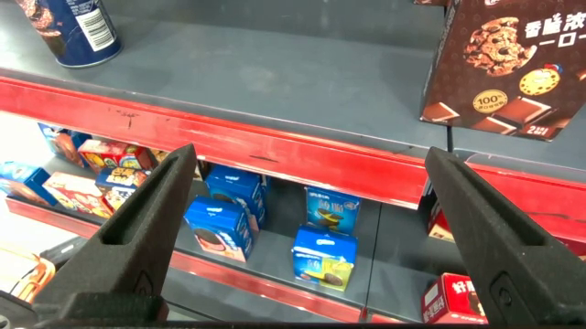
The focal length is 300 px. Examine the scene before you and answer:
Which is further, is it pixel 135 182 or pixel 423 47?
pixel 135 182

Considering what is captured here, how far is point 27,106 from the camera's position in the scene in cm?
31.3

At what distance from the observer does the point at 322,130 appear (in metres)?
0.234

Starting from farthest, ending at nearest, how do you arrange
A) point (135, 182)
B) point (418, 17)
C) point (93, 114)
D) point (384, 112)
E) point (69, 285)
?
point (135, 182)
point (418, 17)
point (93, 114)
point (384, 112)
point (69, 285)

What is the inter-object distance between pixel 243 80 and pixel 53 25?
184 mm

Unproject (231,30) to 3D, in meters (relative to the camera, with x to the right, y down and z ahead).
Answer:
(-0.072, -0.157, 0.351)

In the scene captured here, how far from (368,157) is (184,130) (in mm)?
159

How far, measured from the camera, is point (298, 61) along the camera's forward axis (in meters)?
0.299

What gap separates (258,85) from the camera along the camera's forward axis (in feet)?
0.907

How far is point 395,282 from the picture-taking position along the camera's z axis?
54.1cm

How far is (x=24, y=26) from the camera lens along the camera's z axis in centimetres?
37.9

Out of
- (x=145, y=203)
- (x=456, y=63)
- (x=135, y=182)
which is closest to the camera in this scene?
(x=145, y=203)

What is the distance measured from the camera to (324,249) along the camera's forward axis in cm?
46.2

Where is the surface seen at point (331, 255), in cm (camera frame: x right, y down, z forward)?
(6.0, 14.0, 45.5)

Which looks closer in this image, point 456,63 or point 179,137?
point 456,63

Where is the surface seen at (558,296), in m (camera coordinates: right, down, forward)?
(0.057, 0.028, 0.063)

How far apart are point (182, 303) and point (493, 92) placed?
67.2cm

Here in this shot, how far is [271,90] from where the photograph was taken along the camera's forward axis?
0.270m

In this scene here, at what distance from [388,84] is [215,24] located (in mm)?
226

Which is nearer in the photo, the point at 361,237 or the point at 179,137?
the point at 179,137

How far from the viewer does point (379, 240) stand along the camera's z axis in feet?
1.941

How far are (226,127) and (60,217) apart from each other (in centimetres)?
65.8
